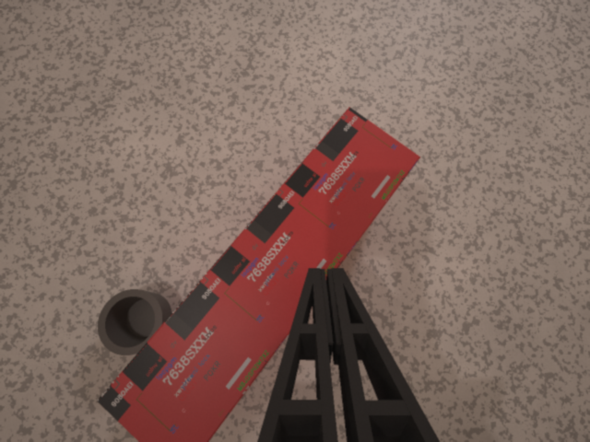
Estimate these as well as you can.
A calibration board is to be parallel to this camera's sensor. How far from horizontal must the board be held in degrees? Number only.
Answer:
13
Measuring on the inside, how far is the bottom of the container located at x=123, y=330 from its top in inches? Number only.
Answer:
0.6
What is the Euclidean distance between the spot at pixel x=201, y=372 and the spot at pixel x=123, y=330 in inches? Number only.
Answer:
2.9
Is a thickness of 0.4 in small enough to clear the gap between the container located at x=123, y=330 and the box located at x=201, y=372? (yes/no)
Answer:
No.
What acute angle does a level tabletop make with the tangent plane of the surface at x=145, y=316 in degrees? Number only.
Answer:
0
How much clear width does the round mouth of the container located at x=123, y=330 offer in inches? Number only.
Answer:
1.0
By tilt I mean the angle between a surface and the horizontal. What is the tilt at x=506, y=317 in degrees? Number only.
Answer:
0
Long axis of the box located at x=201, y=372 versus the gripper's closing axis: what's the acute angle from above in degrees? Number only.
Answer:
52
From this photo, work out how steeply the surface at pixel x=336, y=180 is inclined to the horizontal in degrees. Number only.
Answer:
0
